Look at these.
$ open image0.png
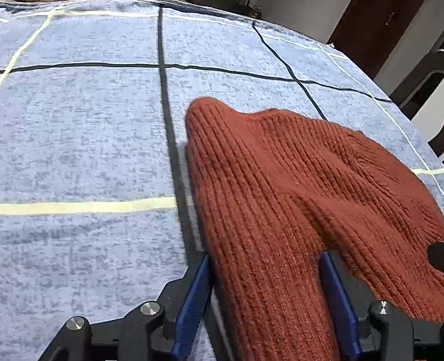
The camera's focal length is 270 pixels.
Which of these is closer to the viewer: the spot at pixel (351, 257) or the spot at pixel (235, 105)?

The spot at pixel (351, 257), I think.

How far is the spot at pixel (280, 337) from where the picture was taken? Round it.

The camera is 8 cm from the spot at pixel (280, 337).

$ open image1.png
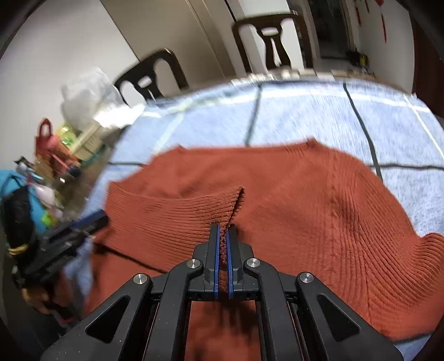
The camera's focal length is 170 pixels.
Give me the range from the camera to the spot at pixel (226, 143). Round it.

It's 23 cm away.

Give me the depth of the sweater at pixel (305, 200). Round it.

It's 14 cm away.

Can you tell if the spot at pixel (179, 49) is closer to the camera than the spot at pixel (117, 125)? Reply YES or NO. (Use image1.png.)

NO

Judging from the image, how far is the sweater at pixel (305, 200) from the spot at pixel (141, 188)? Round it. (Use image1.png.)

Around 21 cm.

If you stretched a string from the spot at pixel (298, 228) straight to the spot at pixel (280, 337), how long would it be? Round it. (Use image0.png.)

approx 5 cm

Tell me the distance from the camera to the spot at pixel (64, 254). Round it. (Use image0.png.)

11 cm or so.

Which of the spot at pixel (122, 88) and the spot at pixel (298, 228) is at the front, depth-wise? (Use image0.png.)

Pretty sure it's the spot at pixel (298, 228).

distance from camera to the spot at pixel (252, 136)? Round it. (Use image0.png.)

Maybe 16 cm.

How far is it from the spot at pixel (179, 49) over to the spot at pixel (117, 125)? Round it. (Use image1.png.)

They're about 71 cm apart.

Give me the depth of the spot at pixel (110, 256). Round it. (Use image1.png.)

Approximately 19 cm.

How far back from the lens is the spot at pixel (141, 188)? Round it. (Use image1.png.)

Maybe 23 cm.

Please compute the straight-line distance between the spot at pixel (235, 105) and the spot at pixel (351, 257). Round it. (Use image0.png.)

About 16 cm.

